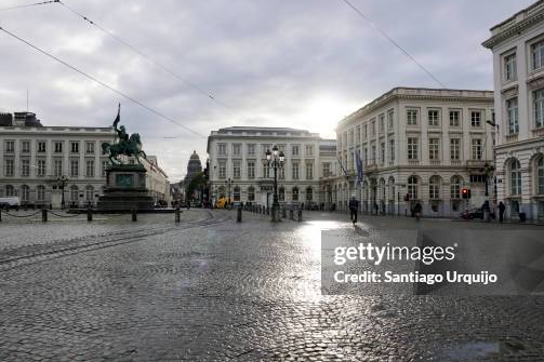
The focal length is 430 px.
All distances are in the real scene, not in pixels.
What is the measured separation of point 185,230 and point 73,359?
1513cm

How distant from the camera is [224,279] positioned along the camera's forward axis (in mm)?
6945

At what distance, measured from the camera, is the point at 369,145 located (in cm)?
5942

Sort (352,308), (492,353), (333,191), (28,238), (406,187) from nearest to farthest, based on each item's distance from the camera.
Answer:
(492,353), (352,308), (28,238), (406,187), (333,191)

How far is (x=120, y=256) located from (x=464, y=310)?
7.33 m

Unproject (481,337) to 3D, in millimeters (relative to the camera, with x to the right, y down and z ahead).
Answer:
(1995, 1493, 4069)

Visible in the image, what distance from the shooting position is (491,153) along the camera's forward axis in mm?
52841

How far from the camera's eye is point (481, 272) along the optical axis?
25.3 ft

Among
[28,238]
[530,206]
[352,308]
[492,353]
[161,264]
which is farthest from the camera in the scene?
[530,206]

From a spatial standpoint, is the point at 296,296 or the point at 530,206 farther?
the point at 530,206

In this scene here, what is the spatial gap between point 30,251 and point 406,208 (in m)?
43.3

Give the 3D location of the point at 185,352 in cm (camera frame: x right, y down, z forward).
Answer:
(-74, 147, 358)

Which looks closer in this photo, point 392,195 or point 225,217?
point 225,217

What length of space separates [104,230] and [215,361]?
1525 cm

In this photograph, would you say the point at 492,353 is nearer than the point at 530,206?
Yes

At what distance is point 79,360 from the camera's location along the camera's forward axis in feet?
11.1

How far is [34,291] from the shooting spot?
19.5ft

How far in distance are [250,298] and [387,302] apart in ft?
5.86

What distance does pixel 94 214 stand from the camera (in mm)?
36089

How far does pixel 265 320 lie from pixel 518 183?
111 feet

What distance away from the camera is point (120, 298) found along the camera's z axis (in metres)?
5.51

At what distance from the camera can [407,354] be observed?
358 centimetres

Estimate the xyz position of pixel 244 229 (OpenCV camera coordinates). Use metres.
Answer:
(-1.25, 2.24, 19.48)
